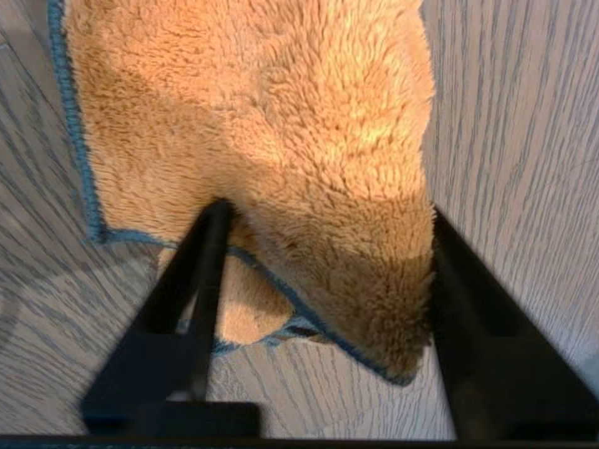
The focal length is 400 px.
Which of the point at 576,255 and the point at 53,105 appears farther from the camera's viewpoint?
the point at 576,255

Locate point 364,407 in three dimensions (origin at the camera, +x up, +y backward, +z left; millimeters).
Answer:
(-142, -310, -50)

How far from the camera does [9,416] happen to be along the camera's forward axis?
7.85 inches

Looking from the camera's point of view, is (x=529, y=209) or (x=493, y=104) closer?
(x=493, y=104)

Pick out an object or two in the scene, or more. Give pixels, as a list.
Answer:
- cloth [273, 125]

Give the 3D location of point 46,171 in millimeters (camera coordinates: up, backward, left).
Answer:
(18, -133, 87)

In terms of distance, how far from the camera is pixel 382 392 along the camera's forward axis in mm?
302

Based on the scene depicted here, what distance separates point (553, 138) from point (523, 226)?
0.052 meters

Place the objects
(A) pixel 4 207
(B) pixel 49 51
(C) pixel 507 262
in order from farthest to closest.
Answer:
(C) pixel 507 262 → (A) pixel 4 207 → (B) pixel 49 51

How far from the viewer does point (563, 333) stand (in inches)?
12.40

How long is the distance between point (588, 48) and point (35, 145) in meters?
0.203

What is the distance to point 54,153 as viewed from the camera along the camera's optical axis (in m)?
0.130

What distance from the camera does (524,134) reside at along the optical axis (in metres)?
0.172

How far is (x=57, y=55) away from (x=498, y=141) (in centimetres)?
16.2

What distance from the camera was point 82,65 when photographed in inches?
3.77

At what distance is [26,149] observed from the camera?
12.7 cm

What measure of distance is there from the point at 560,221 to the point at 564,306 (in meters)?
0.101

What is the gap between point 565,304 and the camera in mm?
284
